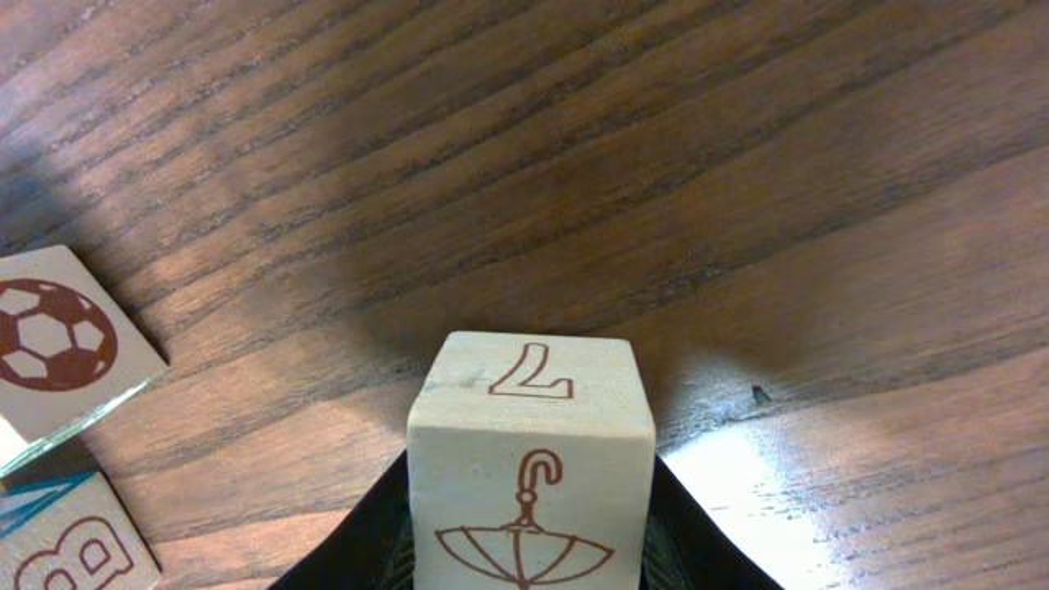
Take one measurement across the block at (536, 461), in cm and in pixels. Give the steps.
Physical span ≈ 3.3 cm
Edge pixels: (408, 461), (653, 461)
Span in pixels = 653 - 408 = 245 px
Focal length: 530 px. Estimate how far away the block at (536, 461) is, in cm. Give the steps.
Depth = focal length * physical span / span in pixels = 530 * 3.3 / 245 = 7.1 cm
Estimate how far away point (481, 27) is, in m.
0.080
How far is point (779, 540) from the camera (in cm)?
9.9
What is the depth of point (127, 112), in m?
0.093
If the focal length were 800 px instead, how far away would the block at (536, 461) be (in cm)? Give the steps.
Depth = focal length * physical span / span in pixels = 800 * 3.3 / 245 = 10.8 cm
